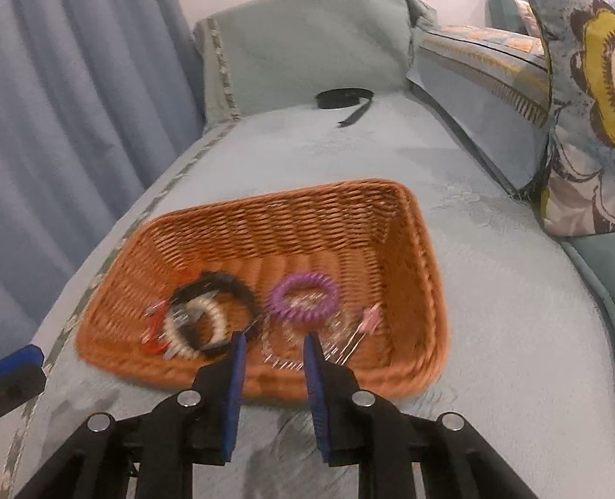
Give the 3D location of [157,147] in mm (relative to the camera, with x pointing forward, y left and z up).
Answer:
(781, 443, 319)

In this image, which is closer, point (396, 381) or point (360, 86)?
point (396, 381)

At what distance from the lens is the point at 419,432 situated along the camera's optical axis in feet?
0.223

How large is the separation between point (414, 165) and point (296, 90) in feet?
2.224

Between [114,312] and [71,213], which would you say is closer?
[114,312]

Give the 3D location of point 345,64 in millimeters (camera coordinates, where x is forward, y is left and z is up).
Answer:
(863, -144, 628)

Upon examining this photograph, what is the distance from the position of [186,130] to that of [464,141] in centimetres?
90.4

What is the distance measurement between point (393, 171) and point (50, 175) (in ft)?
2.279

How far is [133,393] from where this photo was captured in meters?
0.215

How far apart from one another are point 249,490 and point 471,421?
15.7 cm

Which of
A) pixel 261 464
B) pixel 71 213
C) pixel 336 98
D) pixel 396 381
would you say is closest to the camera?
pixel 396 381

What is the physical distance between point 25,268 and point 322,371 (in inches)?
24.59

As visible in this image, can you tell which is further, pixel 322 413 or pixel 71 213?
pixel 71 213

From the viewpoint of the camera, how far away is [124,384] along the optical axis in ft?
0.731

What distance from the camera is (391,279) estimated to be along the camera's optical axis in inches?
9.22

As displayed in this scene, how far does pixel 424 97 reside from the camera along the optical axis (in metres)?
0.744

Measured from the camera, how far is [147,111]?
0.720 m

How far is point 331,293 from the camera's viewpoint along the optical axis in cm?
21.8

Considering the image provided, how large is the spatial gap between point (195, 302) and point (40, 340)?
1.124 feet

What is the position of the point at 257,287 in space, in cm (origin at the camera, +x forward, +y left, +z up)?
(26.9, 4.6, -3.4)

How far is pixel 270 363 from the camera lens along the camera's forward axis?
0.208m

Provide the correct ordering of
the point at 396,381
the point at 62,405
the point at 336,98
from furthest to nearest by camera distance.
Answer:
the point at 336,98 > the point at 62,405 > the point at 396,381

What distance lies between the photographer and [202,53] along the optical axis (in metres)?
0.920
